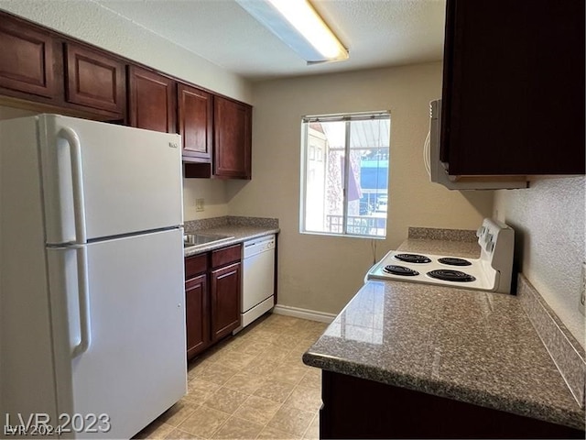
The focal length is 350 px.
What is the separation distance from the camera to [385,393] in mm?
915

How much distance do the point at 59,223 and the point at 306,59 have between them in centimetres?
214

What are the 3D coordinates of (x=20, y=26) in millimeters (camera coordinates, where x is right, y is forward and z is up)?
(-1319, 1672, 938)

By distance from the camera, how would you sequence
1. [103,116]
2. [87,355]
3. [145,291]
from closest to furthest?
[87,355]
[145,291]
[103,116]

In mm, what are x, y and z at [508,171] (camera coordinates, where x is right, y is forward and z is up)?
(470, 752, 105)

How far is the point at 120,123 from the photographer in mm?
2250

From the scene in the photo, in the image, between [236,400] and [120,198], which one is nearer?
[120,198]

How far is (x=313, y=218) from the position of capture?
364 cm

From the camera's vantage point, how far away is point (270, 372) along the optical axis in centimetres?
252

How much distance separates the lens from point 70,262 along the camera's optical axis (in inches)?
55.3

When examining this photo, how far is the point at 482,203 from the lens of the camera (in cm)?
286

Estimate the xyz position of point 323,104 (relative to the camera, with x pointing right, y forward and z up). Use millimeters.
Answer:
(296, 3336, 1111)

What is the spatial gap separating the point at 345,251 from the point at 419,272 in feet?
5.18

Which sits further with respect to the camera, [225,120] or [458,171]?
[225,120]

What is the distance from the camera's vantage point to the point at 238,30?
2361mm

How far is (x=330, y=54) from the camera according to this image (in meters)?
2.67

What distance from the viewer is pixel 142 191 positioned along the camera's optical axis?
1751 millimetres

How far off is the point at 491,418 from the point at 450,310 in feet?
1.67

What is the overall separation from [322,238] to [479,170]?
271cm

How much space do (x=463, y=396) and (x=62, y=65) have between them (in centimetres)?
232

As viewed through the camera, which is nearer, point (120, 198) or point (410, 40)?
point (120, 198)

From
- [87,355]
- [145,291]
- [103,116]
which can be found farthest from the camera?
[103,116]

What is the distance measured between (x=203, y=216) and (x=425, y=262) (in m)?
2.21
